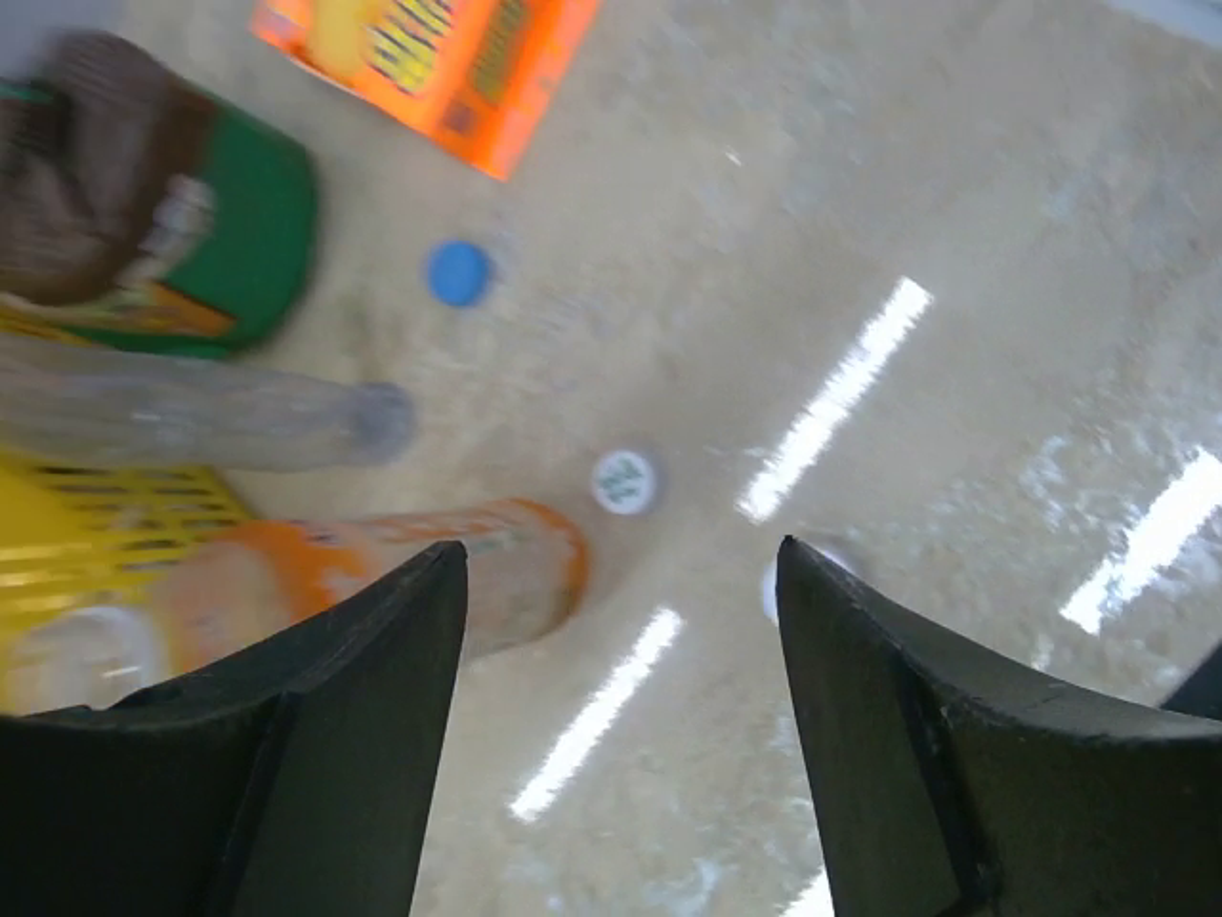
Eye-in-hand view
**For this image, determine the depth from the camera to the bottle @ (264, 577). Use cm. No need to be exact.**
20 cm.

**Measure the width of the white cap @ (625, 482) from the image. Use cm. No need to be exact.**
3 cm.

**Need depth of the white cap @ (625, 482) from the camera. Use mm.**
336 mm.

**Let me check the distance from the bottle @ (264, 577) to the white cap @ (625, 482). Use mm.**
170 mm.

